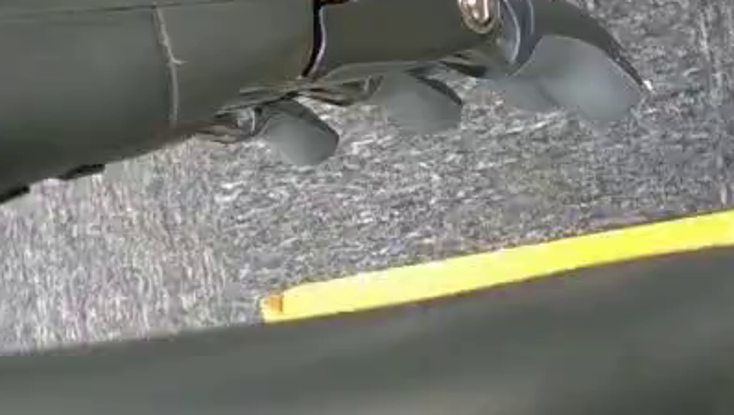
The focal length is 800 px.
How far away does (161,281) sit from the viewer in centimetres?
92.7

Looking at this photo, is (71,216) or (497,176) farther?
(71,216)

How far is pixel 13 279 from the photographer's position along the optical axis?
106.2 cm

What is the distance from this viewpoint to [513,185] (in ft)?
2.328

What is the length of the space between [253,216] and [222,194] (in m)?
0.047

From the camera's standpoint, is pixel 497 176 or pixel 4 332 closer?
pixel 497 176

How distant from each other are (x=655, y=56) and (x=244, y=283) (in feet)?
1.544

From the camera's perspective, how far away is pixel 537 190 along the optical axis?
2.292 ft

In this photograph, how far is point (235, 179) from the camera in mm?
870

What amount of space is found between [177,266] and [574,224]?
45.8 centimetres

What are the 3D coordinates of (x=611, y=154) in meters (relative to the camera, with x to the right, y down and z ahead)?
(0.206, -0.044, 0.666)

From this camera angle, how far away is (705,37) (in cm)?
63.2

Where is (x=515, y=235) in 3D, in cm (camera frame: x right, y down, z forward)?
(13.4, 2.5, 70.9)

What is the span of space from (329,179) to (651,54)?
0.325 m

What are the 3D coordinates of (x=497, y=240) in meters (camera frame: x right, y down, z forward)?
(0.118, 0.031, 0.717)

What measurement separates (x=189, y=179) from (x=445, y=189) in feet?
1.026

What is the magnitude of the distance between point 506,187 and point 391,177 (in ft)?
0.384

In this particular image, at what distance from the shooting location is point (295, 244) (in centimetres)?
82.9

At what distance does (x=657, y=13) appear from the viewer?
2.135ft

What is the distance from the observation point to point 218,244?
883 millimetres
